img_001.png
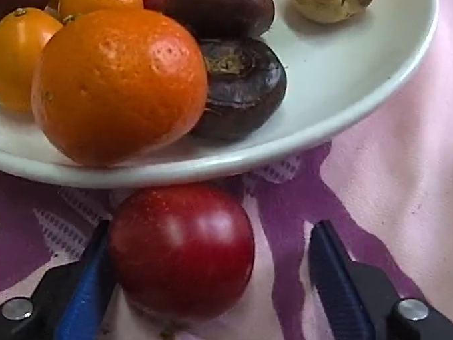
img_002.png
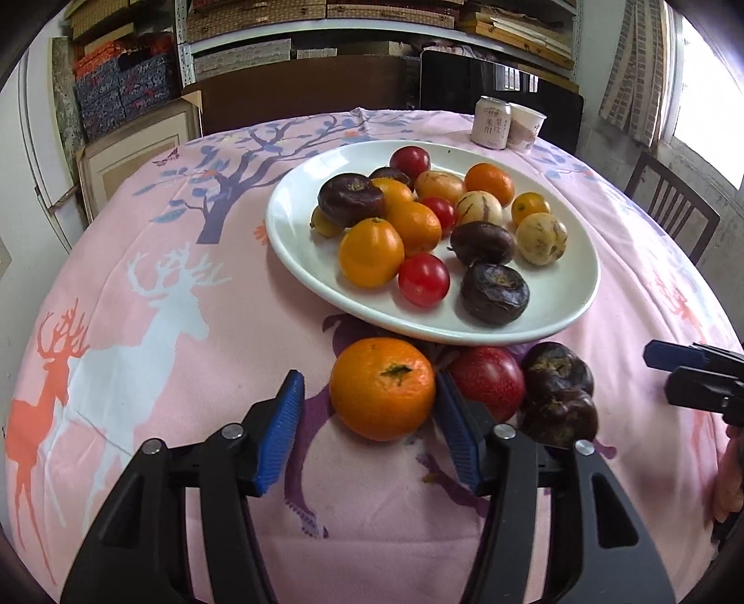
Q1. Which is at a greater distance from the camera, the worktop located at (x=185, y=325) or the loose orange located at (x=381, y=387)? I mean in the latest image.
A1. The worktop.

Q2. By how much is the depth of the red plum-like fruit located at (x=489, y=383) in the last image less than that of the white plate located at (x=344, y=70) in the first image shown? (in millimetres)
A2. 53 mm.

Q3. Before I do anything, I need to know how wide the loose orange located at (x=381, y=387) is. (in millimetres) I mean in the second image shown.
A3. Around 42 mm.

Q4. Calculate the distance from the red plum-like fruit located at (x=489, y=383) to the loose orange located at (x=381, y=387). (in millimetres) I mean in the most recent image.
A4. Around 44 mm.

